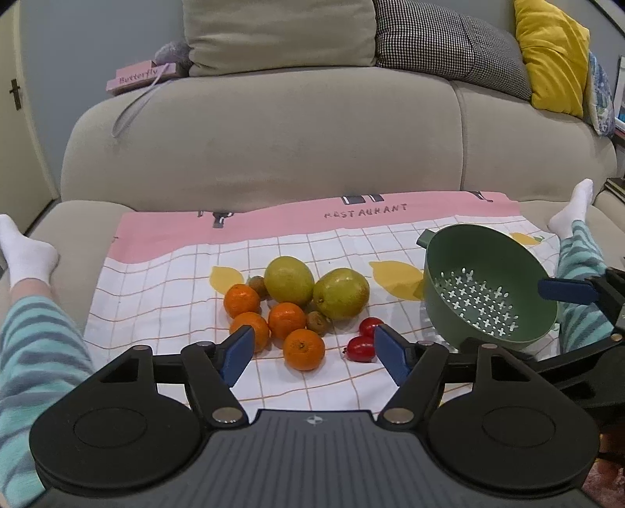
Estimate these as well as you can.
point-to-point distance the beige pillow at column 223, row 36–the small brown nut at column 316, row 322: 57.0 centimetres
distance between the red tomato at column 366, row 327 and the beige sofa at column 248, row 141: 41.2 centimetres
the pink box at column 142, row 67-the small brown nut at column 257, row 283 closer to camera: the small brown nut
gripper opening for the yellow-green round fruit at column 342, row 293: 6.3 centimetres
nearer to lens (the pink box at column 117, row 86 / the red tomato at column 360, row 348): the red tomato
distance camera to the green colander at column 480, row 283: 39.4 centimetres
